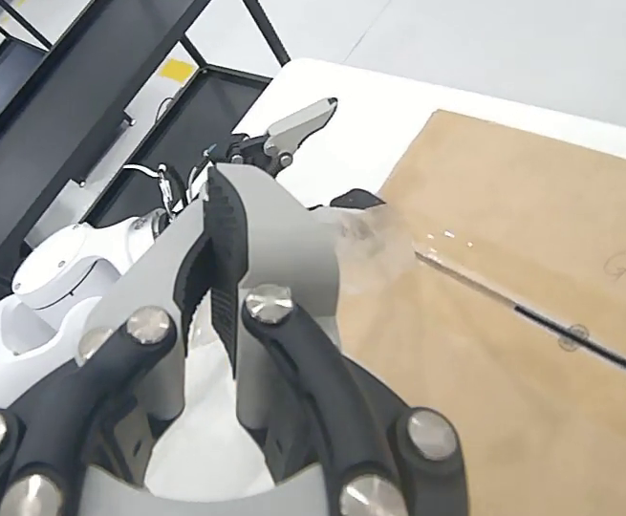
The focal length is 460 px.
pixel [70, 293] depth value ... 12.4 inches
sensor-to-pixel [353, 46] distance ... 61.8 inches
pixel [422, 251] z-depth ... 13.4 inches
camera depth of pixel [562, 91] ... 48.9 inches
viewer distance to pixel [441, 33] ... 57.2 inches
